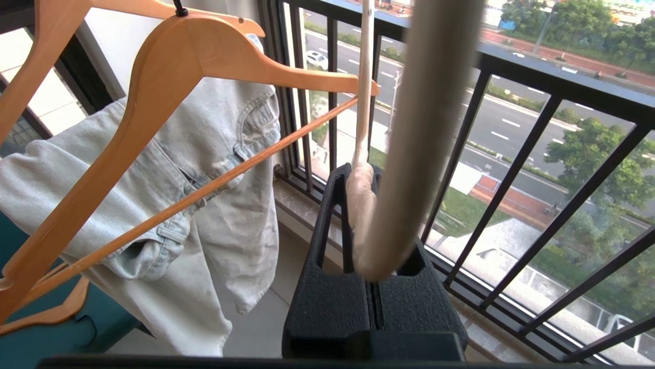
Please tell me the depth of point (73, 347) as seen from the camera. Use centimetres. 76.6cm
